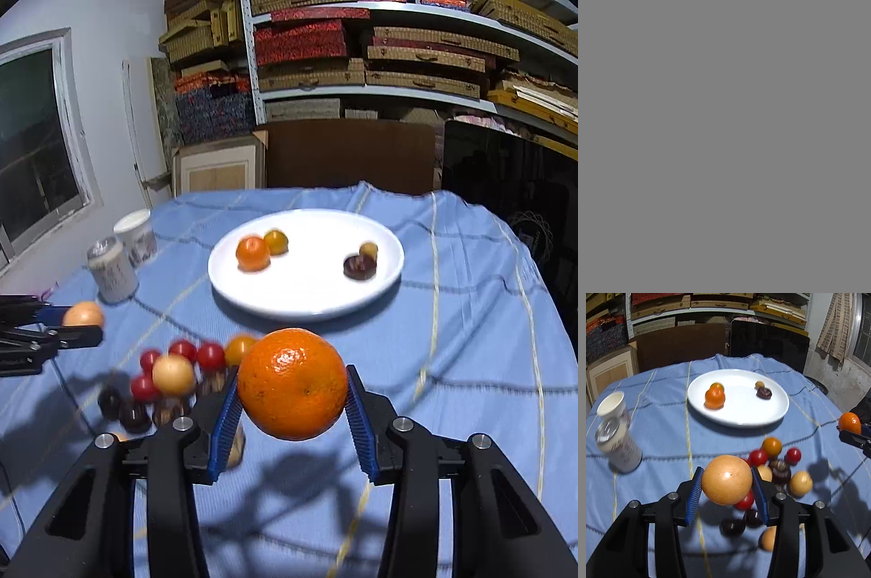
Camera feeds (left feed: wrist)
What's the additional depth of the white plate located at (x=306, y=294) compared with the blue woven tablecloth located at (x=471, y=320)? Roughly is fine.
89 millimetres.
the point at (x=207, y=291) or the orange located at (x=293, y=384) nearer to camera
The orange located at (x=293, y=384).
How far off is the point at (x=213, y=212) from whoever took this picture? Roughly is fine.
612 millimetres.
If I'm looking through this camera, how far away is the point at (x=476, y=107)? Roughly is fine.
811 millimetres.
Camera-to-point at (x=512, y=255) range? Roughly is fine.
332 millimetres.
Find the depth of the point at (x=143, y=343). Roughly is fine.
295 millimetres.
Does the point at (x=69, y=254) appear closer to the camera than the point at (x=272, y=309) in this picture? Answer yes or no.
No.
Tell me how far it is between the blue woven tablecloth located at (x=471, y=320) and the orange located at (x=293, y=384). Roughly is fine.
239 millimetres.
